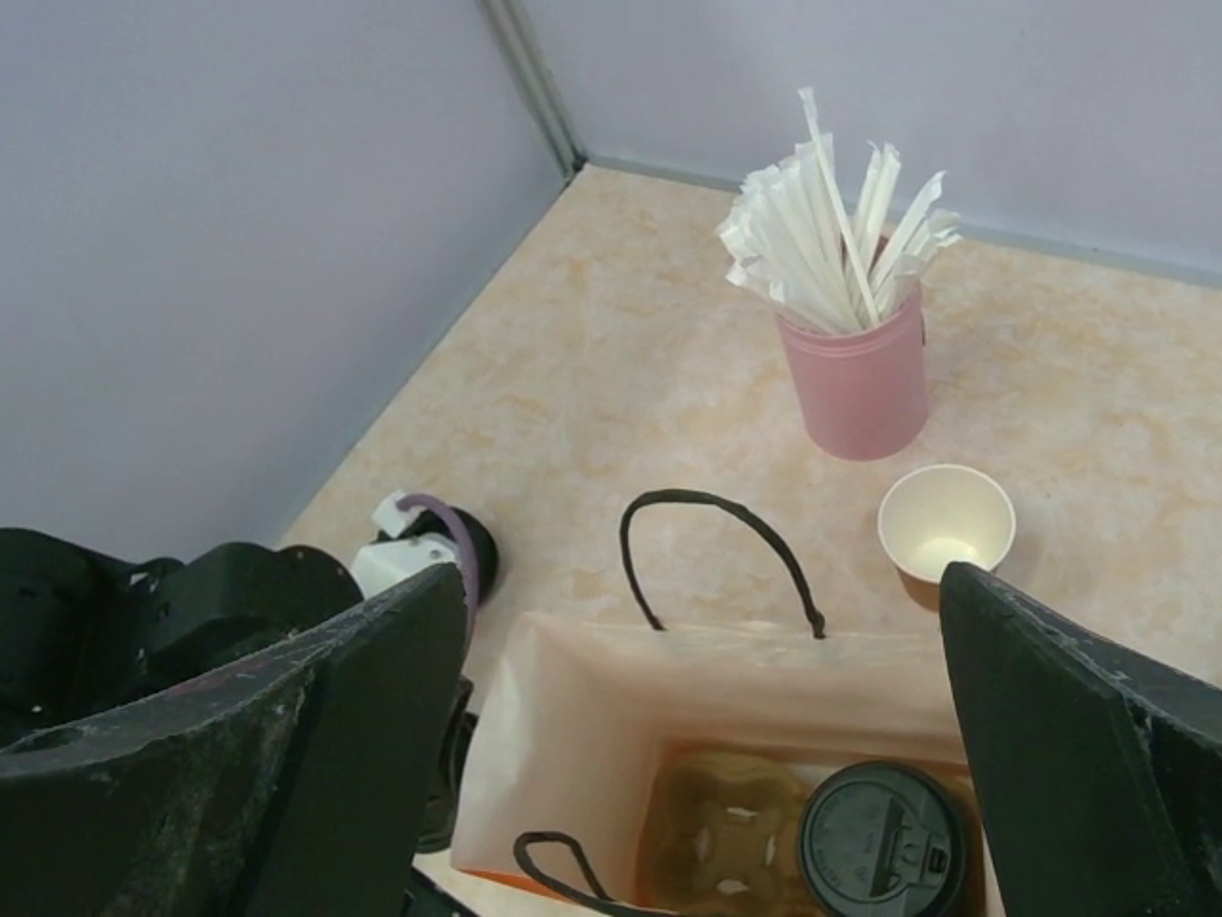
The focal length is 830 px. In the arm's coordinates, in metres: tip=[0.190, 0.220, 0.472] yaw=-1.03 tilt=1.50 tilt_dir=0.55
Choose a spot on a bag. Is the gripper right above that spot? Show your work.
Bag: at (608, 692)
Spot straight below the gripper: (869, 887)
Gap right in the image ~ -0.127 m
Gap up in the image ~ 0.094 m
Image right, in the arm's axes = (cos(yaw), sin(yaw)) = (cos(-1.03), sin(-1.03)) = (0.515, -0.857)
Image up, in the arm's axes = (-sin(yaw), cos(yaw)) = (0.857, 0.515)
Move = gap right * image right + gap up * image up = -0.127 * (0.515, -0.857) + 0.094 * (0.857, 0.515) = (0.015, 0.157) m
New position = tip + move = (0.190, 0.220) + (0.015, 0.157) = (0.205, 0.377) m
Length of the move = sqrt(0.015**2 + 0.157**2) = 0.158 m
Lined up (within 0.02 m)? 0.158 >= 0.02, so no
